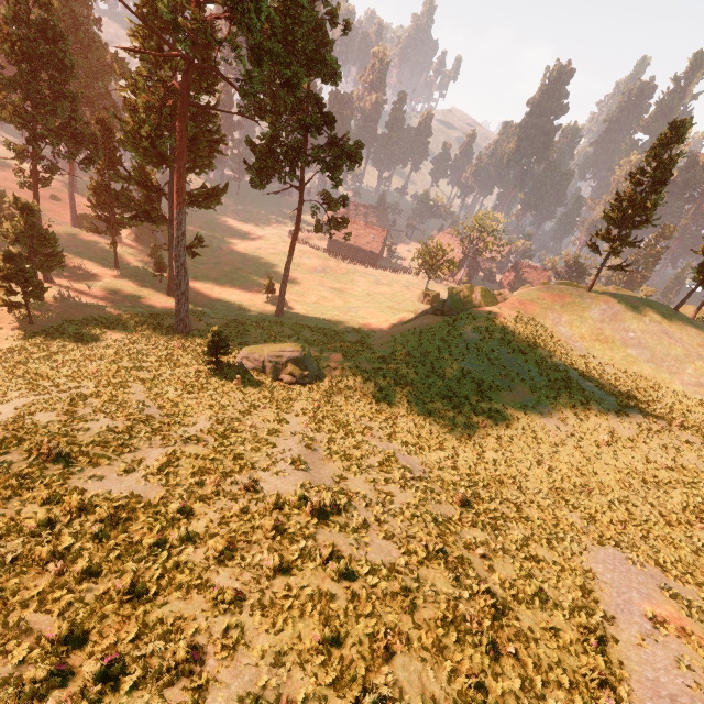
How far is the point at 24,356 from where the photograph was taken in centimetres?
2334

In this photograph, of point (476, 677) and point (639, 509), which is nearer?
point (476, 677)

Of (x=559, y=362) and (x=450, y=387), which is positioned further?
(x=559, y=362)

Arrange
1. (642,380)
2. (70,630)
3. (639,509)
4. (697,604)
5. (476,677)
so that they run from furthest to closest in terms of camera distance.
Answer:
(642,380), (639,509), (697,604), (476,677), (70,630)

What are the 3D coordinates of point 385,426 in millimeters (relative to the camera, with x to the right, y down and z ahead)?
(2101, 4651, 22047)

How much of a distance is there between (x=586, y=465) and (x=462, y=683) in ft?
52.0

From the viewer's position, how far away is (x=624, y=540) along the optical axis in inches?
583

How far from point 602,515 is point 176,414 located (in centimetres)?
2124

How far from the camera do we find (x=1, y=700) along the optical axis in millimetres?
5766

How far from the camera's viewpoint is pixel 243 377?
2500 centimetres

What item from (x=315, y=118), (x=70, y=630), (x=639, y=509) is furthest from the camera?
(x=315, y=118)

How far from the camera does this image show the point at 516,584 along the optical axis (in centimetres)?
1136

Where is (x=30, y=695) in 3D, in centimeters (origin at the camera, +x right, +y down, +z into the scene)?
(-543, 580, 594)

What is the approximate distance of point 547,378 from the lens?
2709 centimetres

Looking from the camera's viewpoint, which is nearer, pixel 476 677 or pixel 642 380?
pixel 476 677

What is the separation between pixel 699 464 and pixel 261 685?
23700mm

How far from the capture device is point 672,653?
31.7 ft

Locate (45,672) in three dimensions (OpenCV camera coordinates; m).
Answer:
(-5.43, 5.68, 6.23)

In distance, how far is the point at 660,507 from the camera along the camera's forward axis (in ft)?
55.2

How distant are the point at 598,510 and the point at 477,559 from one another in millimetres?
8638

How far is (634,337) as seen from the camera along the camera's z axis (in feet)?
112

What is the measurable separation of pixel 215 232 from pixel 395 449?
64979 millimetres

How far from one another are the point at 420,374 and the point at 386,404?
5.19m
